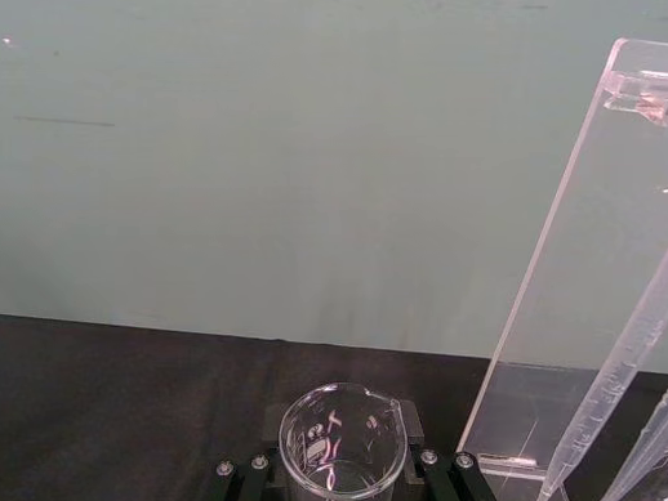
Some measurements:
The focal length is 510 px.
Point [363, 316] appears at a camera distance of 30.8 in.
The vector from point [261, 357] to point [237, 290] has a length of 19.0 in.
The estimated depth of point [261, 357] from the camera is 11.0 in.
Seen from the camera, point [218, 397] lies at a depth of 10.1 in.
